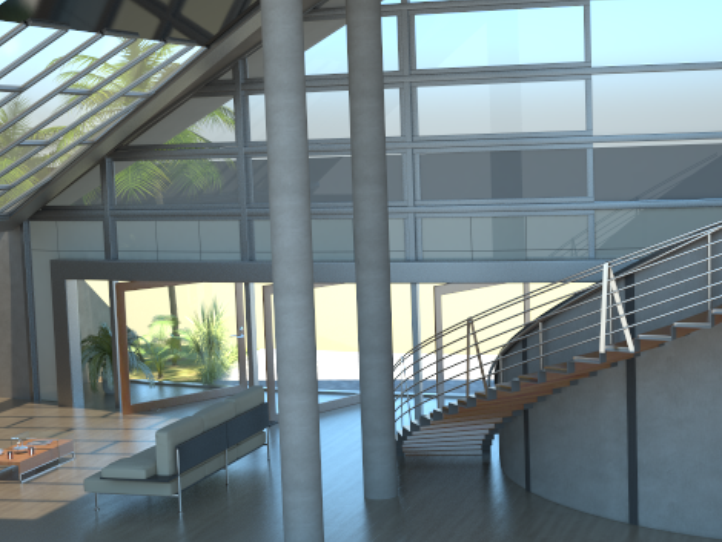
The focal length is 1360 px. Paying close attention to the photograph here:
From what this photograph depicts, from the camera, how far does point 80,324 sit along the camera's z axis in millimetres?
23226

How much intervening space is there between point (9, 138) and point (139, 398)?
4.88 m

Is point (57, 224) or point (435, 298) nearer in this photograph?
point (435, 298)

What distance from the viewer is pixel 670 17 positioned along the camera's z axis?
17529mm

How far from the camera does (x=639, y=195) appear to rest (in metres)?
17.8

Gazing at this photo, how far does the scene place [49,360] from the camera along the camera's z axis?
2168cm

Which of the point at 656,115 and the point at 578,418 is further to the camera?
the point at 656,115

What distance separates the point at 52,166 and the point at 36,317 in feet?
10.2

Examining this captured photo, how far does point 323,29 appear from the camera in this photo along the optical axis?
62.0 ft

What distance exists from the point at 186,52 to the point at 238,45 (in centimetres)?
125

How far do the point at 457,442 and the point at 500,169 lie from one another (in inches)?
159

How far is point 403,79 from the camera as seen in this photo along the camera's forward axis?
1850 cm

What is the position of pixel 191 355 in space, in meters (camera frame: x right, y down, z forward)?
(-2.61, 1.30, 21.11)

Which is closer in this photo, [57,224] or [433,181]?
[433,181]

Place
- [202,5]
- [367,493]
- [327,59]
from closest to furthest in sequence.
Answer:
[367,493] < [202,5] < [327,59]

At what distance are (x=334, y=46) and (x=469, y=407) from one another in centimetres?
708

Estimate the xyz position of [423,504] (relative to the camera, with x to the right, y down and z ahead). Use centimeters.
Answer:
(68, 252, 1470)

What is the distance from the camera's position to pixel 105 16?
1495 centimetres

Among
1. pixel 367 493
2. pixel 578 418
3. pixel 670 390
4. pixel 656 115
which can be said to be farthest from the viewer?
pixel 656 115

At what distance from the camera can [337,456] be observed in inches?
673

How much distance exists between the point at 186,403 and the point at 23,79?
7.05 metres

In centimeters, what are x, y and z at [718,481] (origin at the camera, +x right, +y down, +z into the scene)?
(342, 202, 1291)

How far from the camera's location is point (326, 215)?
62.8ft
